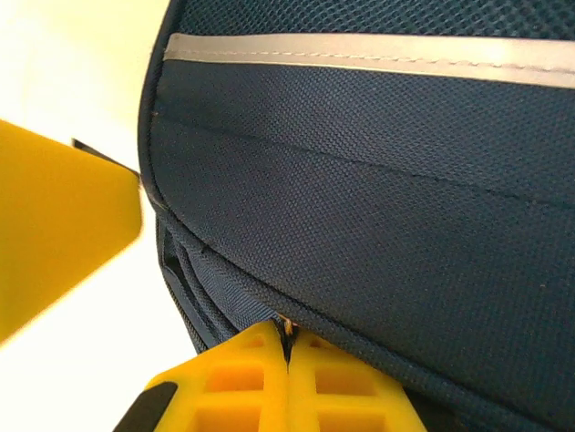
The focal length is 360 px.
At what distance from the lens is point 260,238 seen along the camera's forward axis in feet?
0.276

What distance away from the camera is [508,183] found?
0.202 feet

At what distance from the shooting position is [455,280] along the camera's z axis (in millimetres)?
64

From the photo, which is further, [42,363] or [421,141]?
[42,363]

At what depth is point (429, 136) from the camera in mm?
67

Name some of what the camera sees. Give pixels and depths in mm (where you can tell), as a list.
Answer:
- blurred yellow block (58, 233)
- pale table (95, 324): 232 mm

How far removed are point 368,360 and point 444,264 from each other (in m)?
0.023

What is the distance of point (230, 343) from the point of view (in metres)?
0.079

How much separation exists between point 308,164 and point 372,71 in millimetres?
23

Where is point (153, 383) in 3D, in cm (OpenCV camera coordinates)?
(-2.4, 3.0, 6.3)

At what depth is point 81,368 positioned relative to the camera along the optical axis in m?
0.236

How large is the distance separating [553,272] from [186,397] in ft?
0.208

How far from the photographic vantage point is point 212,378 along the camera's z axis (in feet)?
0.221

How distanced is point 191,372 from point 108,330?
7.65 inches

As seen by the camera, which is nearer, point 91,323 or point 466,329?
point 466,329

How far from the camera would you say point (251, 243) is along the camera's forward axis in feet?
0.280

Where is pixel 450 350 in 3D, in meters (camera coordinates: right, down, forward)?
(0.029, 0.024, 0.063)

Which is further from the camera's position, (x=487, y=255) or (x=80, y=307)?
(x=80, y=307)
